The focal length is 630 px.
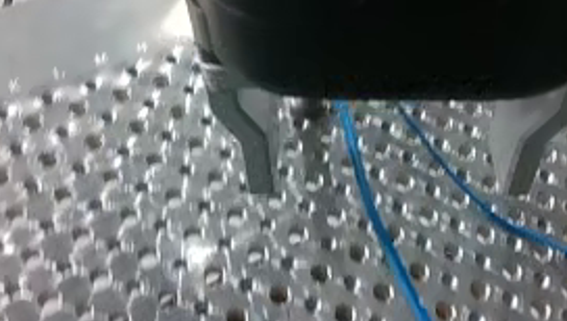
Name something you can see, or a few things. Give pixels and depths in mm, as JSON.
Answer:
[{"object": "slim grey pin", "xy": [311, 149], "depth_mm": 307}]

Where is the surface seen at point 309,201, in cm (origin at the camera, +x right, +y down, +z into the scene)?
(1.2, 1.9, 29.3)

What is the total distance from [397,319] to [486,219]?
7.0 cm

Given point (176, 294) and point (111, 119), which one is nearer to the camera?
point (176, 294)

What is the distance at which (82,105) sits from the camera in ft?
1.000

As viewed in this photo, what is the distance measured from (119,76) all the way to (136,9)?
0.044 m

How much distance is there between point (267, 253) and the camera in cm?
27.8

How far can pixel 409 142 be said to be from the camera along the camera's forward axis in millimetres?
315

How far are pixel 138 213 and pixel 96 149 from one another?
0.038 meters

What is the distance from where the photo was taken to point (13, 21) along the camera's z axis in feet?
1.064

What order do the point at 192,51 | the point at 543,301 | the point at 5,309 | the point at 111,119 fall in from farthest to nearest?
the point at 192,51 → the point at 111,119 → the point at 543,301 → the point at 5,309

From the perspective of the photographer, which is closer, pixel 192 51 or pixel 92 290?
pixel 92 290

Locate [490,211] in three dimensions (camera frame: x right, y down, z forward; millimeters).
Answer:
(100, 25, 298)

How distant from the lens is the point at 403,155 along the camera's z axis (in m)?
0.312

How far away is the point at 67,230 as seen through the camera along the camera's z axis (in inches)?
10.79

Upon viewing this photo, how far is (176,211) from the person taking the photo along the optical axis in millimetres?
283

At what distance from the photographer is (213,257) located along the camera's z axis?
275 mm

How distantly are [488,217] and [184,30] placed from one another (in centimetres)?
18.2
